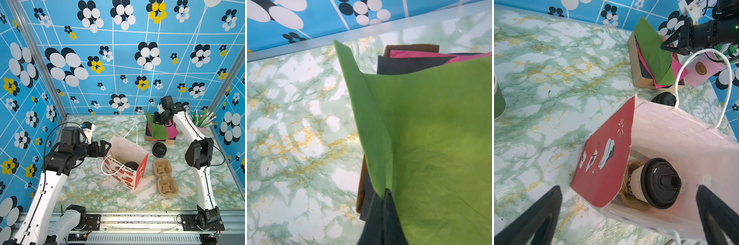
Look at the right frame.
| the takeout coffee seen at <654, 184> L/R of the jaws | right |
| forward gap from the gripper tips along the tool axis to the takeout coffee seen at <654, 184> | 0.11 m |
